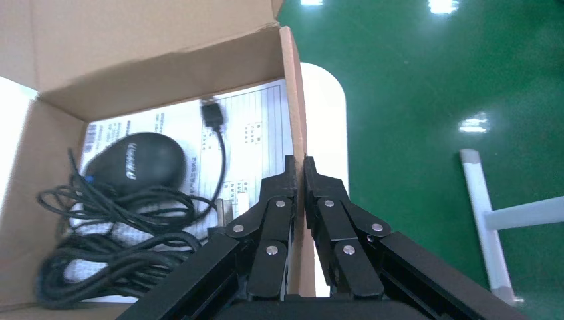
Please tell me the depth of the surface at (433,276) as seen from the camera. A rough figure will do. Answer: I'd estimate 8 cm.
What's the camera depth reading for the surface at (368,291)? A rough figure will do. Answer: I'd estimate 7 cm.
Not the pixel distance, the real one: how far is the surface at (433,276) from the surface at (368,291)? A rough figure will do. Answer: Best guess: 2 cm.
